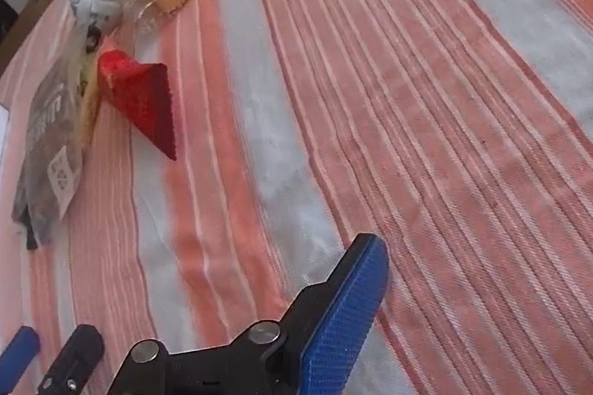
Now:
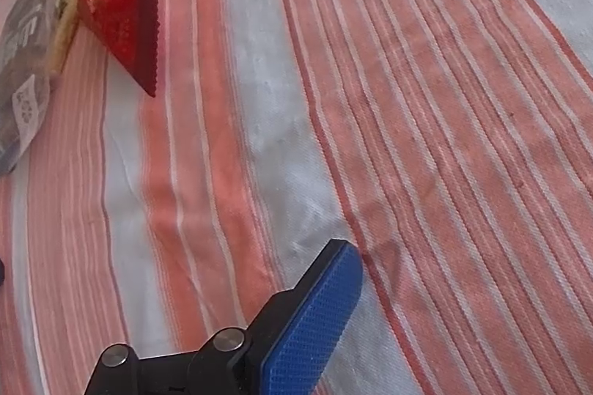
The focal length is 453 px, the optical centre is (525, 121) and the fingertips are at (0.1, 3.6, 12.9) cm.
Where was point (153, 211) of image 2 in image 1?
[183, 260]
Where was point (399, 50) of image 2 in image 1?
[382, 96]
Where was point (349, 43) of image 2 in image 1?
[338, 94]
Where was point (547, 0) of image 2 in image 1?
[511, 30]
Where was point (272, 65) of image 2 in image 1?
[274, 121]
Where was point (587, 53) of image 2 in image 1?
[550, 75]
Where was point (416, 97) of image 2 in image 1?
[399, 136]
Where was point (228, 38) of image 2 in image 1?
[235, 101]
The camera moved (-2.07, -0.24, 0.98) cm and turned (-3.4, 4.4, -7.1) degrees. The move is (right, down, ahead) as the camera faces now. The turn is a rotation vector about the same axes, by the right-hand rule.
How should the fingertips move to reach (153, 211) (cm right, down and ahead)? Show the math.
Match in image 1: (183, 260)
Lens distortion: too large to triangulate
Depth ≈ 12.2 cm
Right of the camera ≈ -13.6 cm
Down from the camera ≈ 3.3 cm
Offset = (right, down, depth) − fingertips = (-13.6, 3.3, 12.2) − (0.1, 3.6, 12.9) = (-13.7, -0.3, -0.7) cm
Would the fingertips close on that exact spot? no
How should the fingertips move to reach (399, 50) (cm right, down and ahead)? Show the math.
Match in image 1: (382, 96)
Lens distortion: small
Corrected for the turn = (382, 96) rotated by (3.4, -4.4, 7.1) degrees = (348, 48)
Parallax in x = 348 − 399 = -51 px
Pixels from centre = 348 − 525 = -177 px
Depth = (focal length × move right − pixels from centre × move ahead) ÷ parallax = (453 × (-2.07) − (-177) × 0.98) ÷ (-51) = (-937.71 − (-173.46)) ÷ (-51) = -764.25 ÷ (-51) = 15.0 cm
Right of the camera = (x − centre x) × depth ÷ focal length = (399 − 525) × 15.0 ÷ 453 = -4.2 cm
Down from the camera = (y − centre y) × depth ÷ focal length = (50 − 121) × 15.0 ÷ 453 = -2.4 cm
Offset = (right, down, depth) − fingertips = (-4.2, -2.4, 15.0) − (0.1, 3.6, 12.9) = (-4.3, -6.0, 2.1) cm
Would the fingertips close on that exact spot? no
